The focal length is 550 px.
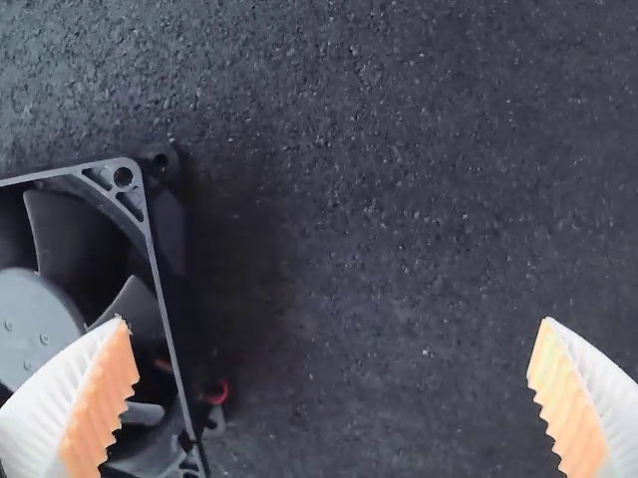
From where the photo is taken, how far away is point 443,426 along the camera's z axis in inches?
6.47

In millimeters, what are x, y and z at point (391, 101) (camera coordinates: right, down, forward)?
(17, -39, 138)

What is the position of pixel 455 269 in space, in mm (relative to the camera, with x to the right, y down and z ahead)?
(36, 5, 149)

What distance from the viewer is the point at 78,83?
0.138 meters

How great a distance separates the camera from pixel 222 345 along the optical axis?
0.518 ft

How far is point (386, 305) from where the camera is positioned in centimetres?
15.3

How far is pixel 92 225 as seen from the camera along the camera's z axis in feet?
0.409

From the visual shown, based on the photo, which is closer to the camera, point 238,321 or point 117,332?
point 117,332

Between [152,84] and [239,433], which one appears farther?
[239,433]

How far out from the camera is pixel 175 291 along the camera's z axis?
12.9 cm

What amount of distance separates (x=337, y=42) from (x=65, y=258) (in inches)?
3.51

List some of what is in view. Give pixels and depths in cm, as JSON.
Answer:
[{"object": "fan", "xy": [81, 289], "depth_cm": 12.6}]

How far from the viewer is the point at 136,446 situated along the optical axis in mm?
141

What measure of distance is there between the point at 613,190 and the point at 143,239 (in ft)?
0.423

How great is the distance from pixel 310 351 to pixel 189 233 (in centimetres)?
4.8

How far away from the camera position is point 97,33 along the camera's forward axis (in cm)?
13.4

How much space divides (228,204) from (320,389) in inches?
2.42

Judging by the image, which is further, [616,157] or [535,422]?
[535,422]
